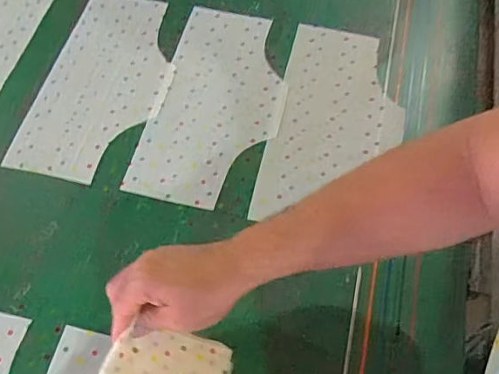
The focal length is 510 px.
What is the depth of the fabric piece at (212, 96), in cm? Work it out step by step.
Opposite edges: (256, 17), (179, 204)
Actual size ≈ 27.2 cm
Apparent size = sqrt((256 - 179)^2 + (204 - 17)^2) = 202 px
Distance from the camera = focal length * actual size / apparent size = 510 * 27.2 / 202 = 68.7 cm
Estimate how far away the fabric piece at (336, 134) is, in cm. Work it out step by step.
Opposite edges: (312, 25), (259, 220)
Actual size ≈ 26.4 cm
Apparent size = sqrt((312 - 259)^2 + (220 - 25)^2) = 202 px
Distance from the camera = focal length * actual size / apparent size = 510 * 26.4 / 202 = 66.7 cm
